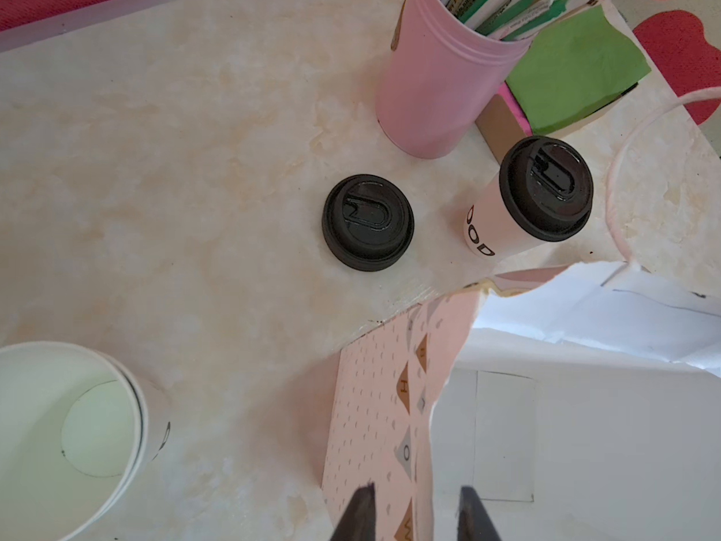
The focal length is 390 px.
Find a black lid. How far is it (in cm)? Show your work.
Location: (368, 212)
Edge pixels: (334, 254), (399, 189)
Apparent span = √((399 - 334)² + (254 - 189)²) = 92 px
Real span ≈ 8.7 cm
Distance from the camera = focal length · real span / apparent span = 390 · 8.7 / 92 = 36.9 cm
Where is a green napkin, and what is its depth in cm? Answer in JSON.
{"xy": [583, 63], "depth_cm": 49.1}
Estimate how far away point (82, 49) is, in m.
0.34
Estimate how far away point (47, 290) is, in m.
0.30
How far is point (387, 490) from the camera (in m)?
0.14
